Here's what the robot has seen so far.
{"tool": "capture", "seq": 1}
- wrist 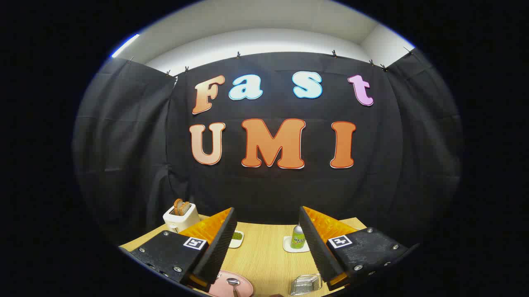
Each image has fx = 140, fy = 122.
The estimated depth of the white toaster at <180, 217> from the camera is 42 cm.
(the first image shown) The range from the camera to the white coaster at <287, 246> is 47 cm.
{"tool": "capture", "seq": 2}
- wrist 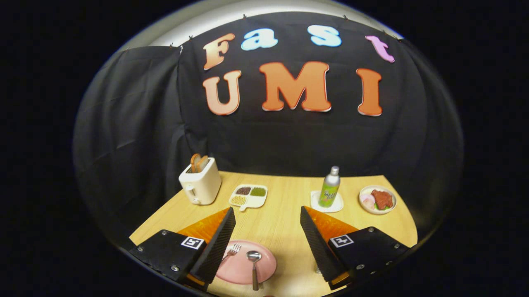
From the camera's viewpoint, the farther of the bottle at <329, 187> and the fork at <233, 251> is the bottle.
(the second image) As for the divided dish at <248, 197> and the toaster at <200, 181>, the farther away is the divided dish.
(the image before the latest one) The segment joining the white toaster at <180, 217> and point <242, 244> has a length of 31 cm.
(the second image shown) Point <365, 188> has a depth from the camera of 49 cm.
